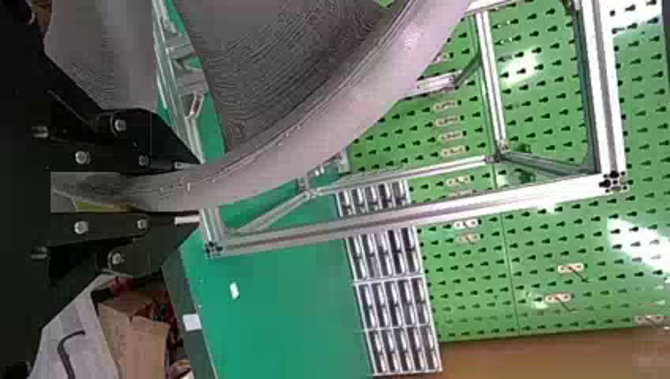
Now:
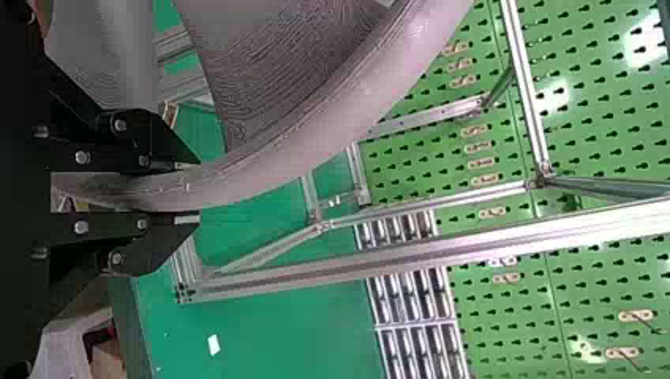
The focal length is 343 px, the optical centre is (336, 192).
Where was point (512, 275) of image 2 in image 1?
[473, 236]
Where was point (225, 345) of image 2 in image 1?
[243, 290]
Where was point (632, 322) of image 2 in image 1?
[568, 273]
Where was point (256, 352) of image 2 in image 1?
[264, 298]
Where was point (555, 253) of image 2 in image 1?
[510, 216]
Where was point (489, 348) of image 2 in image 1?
[451, 298]
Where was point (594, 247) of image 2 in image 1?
[543, 211]
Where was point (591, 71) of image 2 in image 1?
[550, 54]
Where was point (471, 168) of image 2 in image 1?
[441, 140]
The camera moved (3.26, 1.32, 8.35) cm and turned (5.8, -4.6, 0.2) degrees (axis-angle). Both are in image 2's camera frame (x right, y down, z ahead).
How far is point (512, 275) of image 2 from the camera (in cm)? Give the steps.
In image 1: (473, 236)
Lens distortion: small
Corrected for the turn = (473, 236) rotated by (-5.8, 4.6, -0.2) degrees = (509, 274)
Shift in x = 509 - 512 = -3 px, too small to triangulate
Depth by eye: about 100.7 cm
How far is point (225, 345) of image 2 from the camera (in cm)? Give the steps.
In image 1: (243, 290)
Lens distortion: small
Corrected for the turn = (243, 290) rotated by (-5.8, 4.6, -0.2) degrees = (270, 327)
Shift in x = 270 - 225 = 45 px
Pixels from centre = 270 - 336 = -66 px
Depth = (focal length * move right - pixels from centre * move ahead) / shift = (343 * 3.26 - (-66) * 8.35) / 45 = (1118.18 - (-551.1)) / 45 = 1669.28 / 45 = 37.1 cm
